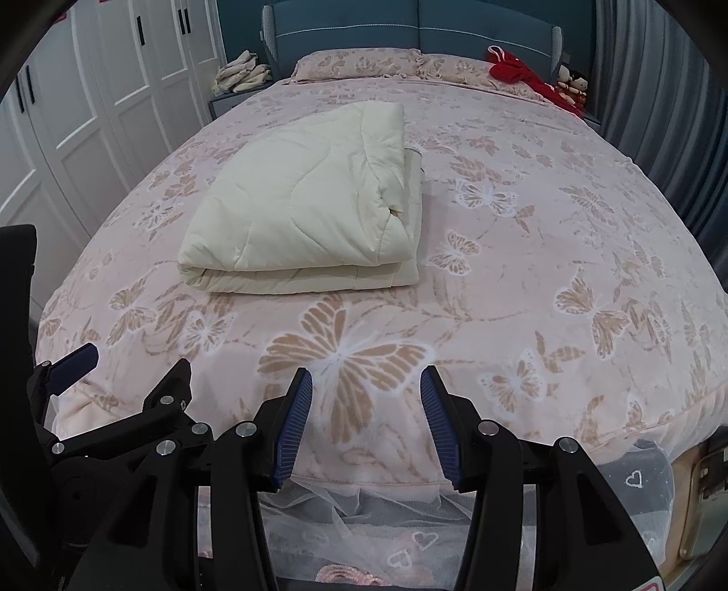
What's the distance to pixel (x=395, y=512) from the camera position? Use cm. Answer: ~18 cm
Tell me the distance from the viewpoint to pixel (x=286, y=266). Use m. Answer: ~0.25 m
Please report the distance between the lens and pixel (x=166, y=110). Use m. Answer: ~1.00 m
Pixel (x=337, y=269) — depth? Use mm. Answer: ~278 mm
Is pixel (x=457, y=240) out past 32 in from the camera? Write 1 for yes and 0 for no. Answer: 0
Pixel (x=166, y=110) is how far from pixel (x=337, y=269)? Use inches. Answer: ~67 in
